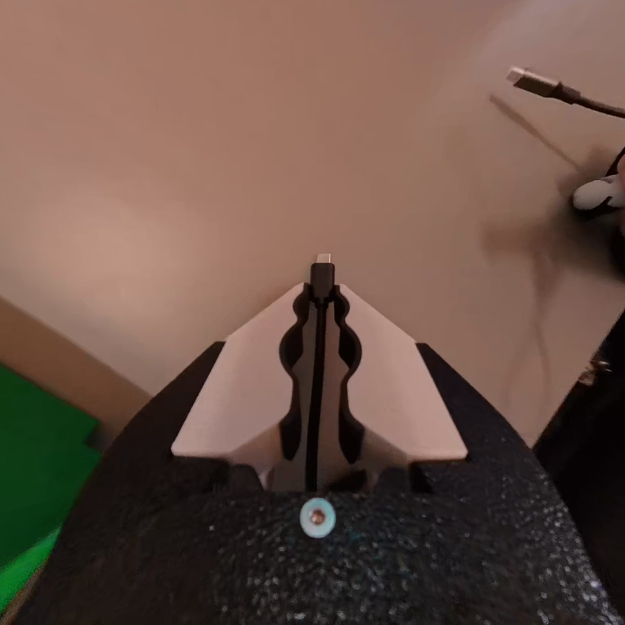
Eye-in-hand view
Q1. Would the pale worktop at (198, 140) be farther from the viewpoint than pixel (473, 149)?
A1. nope

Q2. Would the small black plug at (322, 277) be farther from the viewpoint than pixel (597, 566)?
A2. nope

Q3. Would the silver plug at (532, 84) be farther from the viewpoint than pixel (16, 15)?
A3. yep

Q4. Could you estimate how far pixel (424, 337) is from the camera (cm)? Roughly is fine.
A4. ~19 cm

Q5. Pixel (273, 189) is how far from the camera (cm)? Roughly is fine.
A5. ~16 cm

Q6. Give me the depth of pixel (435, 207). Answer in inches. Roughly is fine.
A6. ~7 in

